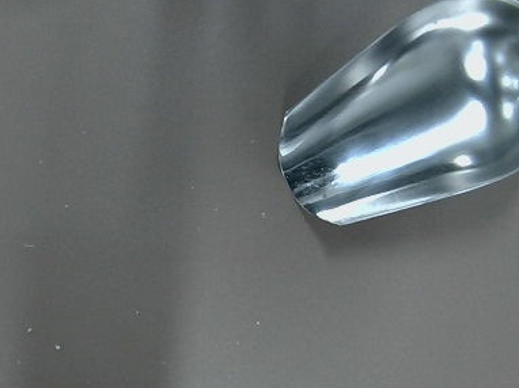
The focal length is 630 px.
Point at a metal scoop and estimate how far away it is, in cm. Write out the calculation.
Pixel: (425, 107)
Edge pixels: (435, 2), (494, 180)
Span in pixels = √((494 − 435)² + (180 − 2)²) = 188 px
Actual span ≈ 9.7 cm
Depth = focal length × actual span / span in pixels = 630 × 9.7 / 188 = 32.5 cm
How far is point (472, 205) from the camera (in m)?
0.35
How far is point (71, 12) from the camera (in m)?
0.37
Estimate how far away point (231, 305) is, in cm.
36.2
